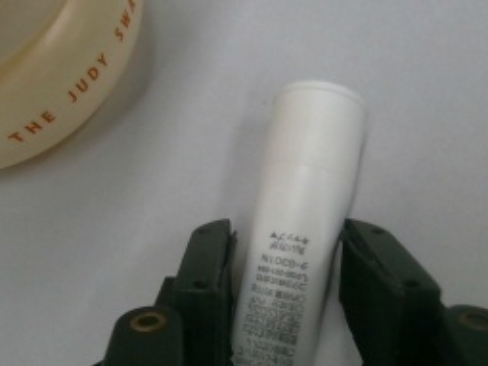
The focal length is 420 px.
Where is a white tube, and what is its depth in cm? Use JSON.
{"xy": [295, 278], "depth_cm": 8.1}
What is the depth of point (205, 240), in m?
0.089
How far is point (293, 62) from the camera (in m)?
0.126
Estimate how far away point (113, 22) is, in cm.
10.4
